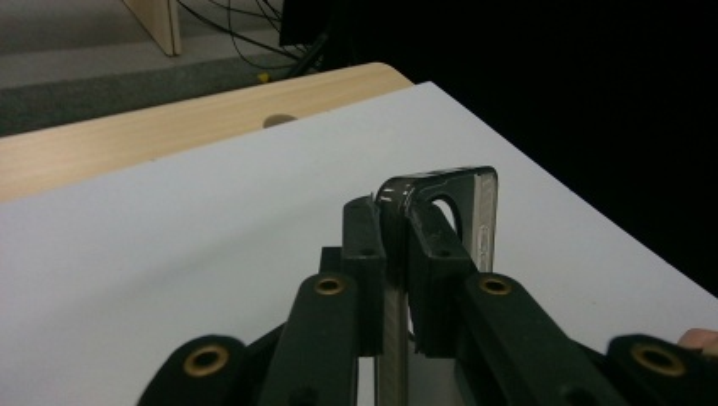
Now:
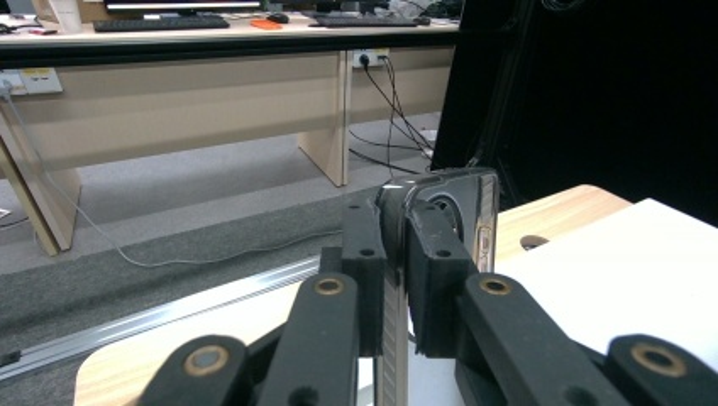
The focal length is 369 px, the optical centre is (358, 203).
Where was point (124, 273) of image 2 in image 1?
out of view
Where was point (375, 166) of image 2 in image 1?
[220, 35]
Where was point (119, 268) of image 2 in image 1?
out of view
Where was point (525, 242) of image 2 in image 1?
[269, 120]
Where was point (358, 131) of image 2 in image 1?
out of view
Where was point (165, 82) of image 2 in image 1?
out of view
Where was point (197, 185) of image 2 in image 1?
out of view
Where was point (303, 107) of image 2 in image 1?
out of view
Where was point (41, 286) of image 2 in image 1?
out of view
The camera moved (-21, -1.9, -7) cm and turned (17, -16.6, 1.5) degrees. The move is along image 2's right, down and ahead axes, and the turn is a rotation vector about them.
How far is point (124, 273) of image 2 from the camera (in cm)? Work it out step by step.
Match in image 1: out of view, so can't triangulate
Depth ≈ 133.2 cm
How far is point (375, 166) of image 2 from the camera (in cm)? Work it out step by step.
Match in image 1: (220, 35)
Lens distortion: small
Without the rotation = (220, 35) rotated by (-17, 16.6, -1.5) degrees = (337, 163)
Shift in x = 337 - 375 = -38 px
Pixels from centre = 337 - 358 = -21 px
Depth = (focal length × move right - pixels from centre × move ahead) / shift = (369 × (-21) - (-21) × (-7)) / (-38) = (-7749 - 147) / (-38) = -7896 / (-38) = 207.8 cm
